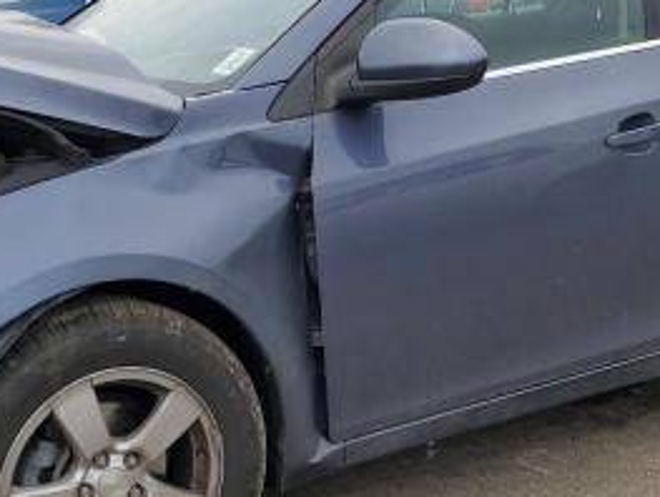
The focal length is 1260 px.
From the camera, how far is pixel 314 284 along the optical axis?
112 inches

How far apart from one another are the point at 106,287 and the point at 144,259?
0.33 feet

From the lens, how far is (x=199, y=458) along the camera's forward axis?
276 cm

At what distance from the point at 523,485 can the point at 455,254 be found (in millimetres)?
835

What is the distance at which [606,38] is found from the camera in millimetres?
3346

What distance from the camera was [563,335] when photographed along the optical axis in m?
3.23

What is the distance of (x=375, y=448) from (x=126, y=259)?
0.82m

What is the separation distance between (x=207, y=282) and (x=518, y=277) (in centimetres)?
83

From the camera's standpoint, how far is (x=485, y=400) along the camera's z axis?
3157mm

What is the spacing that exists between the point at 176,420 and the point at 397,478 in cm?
104

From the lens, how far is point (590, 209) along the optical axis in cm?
319

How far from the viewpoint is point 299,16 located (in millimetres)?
3038

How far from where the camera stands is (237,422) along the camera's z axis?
2.76m

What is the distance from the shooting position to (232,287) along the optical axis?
2.74 m

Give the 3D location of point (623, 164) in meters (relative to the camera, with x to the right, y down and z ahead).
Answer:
(0.76, -0.22, 3.24)

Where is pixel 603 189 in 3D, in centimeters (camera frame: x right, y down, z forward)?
(70, -15, 320)

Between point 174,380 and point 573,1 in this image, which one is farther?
point 573,1

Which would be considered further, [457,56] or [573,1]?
[573,1]

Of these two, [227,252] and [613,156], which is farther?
[613,156]

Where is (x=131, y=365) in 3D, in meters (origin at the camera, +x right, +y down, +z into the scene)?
(-0.41, 0.24, 2.61)

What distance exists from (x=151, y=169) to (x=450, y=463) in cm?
142
